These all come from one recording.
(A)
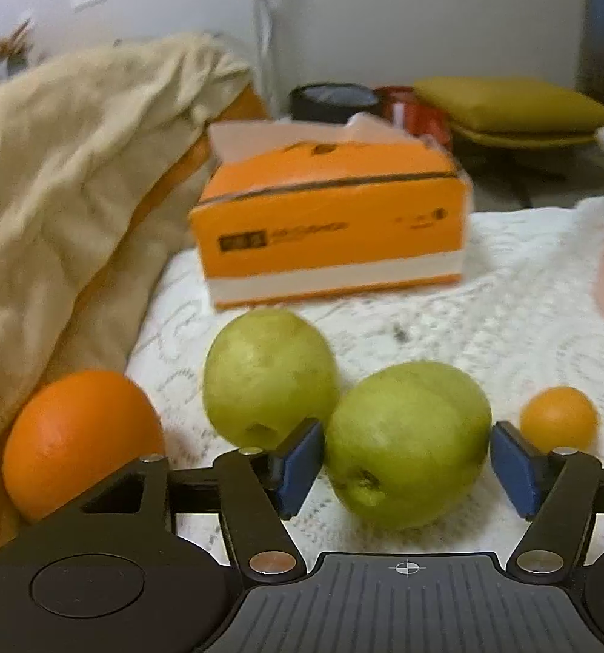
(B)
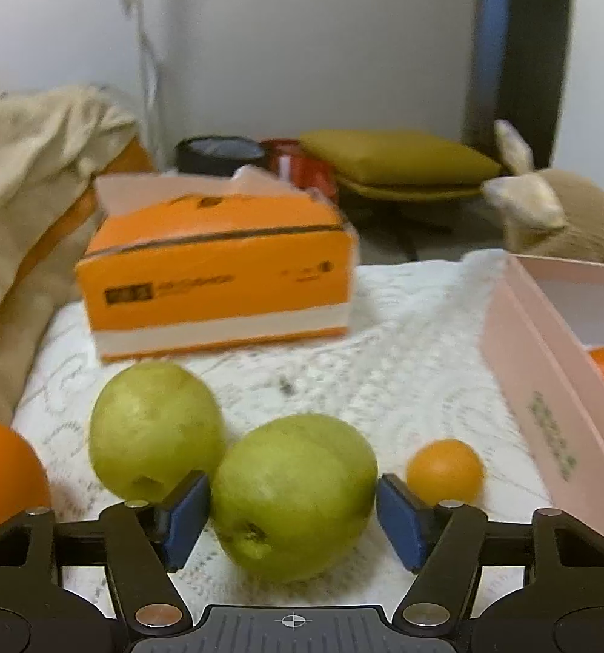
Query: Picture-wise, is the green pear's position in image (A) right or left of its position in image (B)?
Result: right
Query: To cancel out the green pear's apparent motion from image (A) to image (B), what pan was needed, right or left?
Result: left
